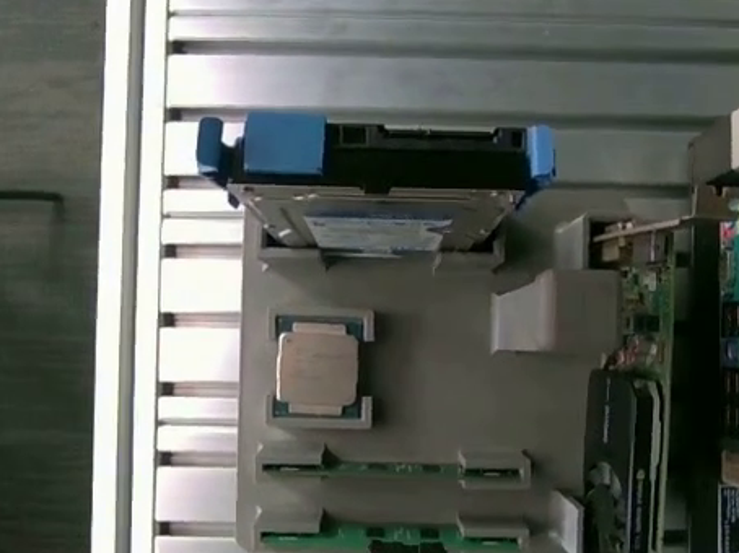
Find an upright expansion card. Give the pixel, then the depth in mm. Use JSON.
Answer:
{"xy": [625, 431], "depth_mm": 286}

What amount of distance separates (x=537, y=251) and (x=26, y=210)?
1183 mm

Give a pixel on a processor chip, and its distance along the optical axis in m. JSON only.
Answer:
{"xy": [316, 370], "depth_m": 0.343}

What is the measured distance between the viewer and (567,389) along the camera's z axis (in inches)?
13.91

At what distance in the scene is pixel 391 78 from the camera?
0.382 m

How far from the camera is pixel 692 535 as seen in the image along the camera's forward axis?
1.108 ft

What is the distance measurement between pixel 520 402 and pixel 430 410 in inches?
1.98

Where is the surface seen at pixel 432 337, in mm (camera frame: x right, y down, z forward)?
(35, 35, 359)

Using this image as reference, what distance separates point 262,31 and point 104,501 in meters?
0.289

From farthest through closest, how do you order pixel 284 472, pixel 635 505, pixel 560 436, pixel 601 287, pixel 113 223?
1. pixel 113 223
2. pixel 560 436
3. pixel 284 472
4. pixel 635 505
5. pixel 601 287

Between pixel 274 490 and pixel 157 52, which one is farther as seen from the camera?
pixel 157 52

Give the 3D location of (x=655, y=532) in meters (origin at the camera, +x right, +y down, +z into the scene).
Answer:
(0.129, 0.115, 0.277)

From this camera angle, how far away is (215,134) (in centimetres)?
21.0

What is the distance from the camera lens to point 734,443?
0.326m

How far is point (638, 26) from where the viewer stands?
383 millimetres

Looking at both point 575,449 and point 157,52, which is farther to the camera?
point 157,52

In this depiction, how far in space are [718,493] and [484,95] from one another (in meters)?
0.260

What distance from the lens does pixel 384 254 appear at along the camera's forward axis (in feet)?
1.151

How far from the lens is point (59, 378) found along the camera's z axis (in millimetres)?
1215

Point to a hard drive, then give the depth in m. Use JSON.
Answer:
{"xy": [375, 228], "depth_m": 0.278}
